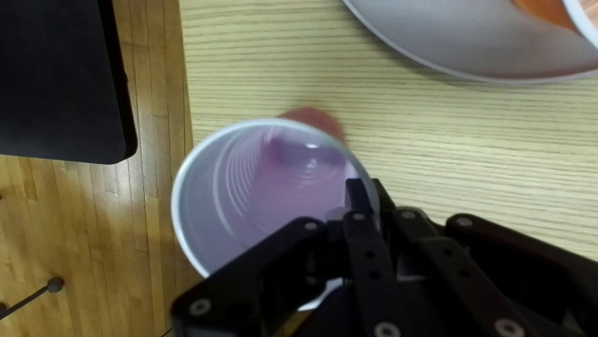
- more distant: the spot at pixel (81, 197) or the spot at pixel (293, 102): The spot at pixel (81, 197)
- 3D distance between the spot at pixel (584, 109) and the spot at pixel (81, 197): 64.2 inches
- farther item, the spot at pixel (304, 324) vs the spot at pixel (74, 17): The spot at pixel (74, 17)
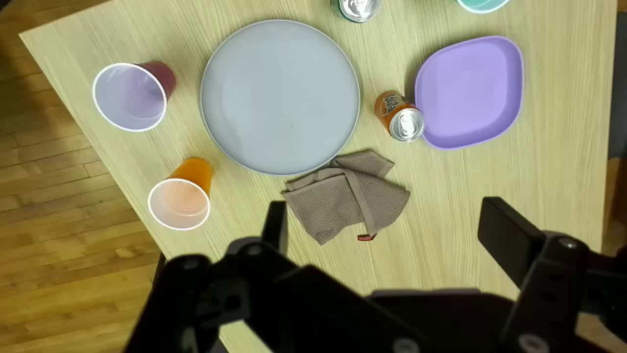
- more distant: the spot at pixel (503, 88) or the spot at pixel (459, 251): The spot at pixel (459, 251)
- 3D distance between the spot at pixel (21, 90) and the spot at pixel (354, 56): 50.4 inches
- farther item, the spot at pixel (354, 56) vs the spot at pixel (324, 266): The spot at pixel (324, 266)
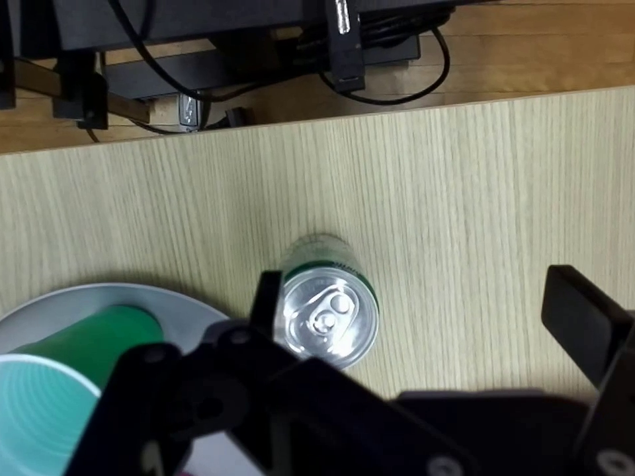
- more distant: the spot at pixel (389, 395) or the spot at pixel (441, 80): The spot at pixel (441, 80)
- 3D distance between the spot at pixel (389, 395) and the spot at pixel (273, 416): 11.1 inches
- farther item, the spot at pixel (91, 251) vs the spot at pixel (621, 310): The spot at pixel (91, 251)
